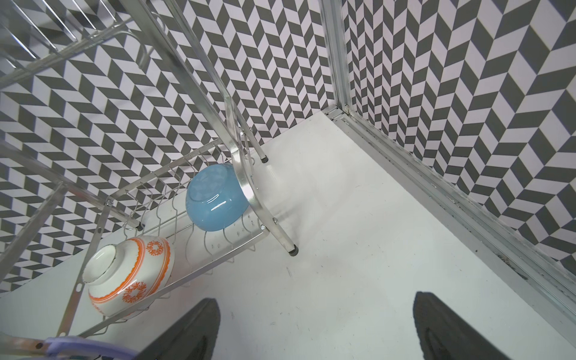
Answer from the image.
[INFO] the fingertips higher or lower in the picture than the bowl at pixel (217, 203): lower
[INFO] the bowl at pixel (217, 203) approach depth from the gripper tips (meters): 0.190
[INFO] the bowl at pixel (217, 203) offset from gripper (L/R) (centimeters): 13.0 left
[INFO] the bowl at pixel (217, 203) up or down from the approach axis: down
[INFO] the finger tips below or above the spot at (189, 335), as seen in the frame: above
